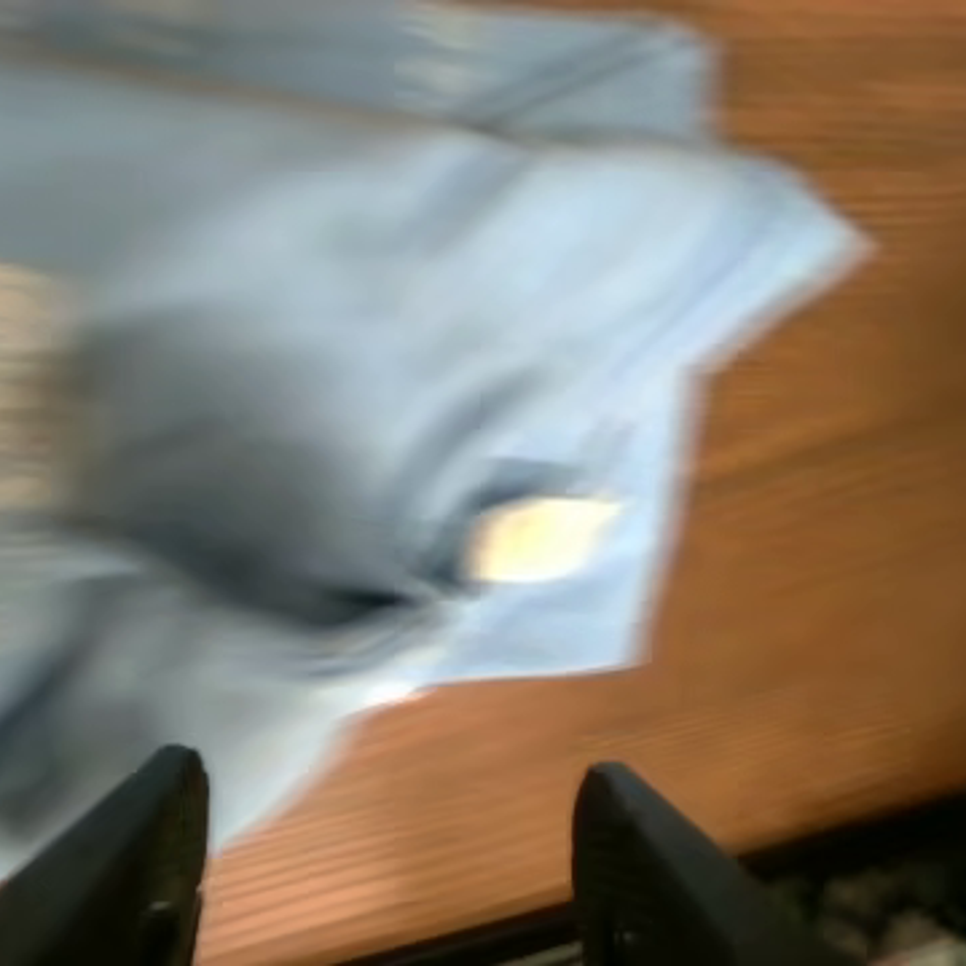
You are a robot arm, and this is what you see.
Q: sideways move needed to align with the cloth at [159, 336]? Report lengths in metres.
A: 0.058m to the left.
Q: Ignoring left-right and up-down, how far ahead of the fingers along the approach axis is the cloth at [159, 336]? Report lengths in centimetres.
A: 13.5cm.
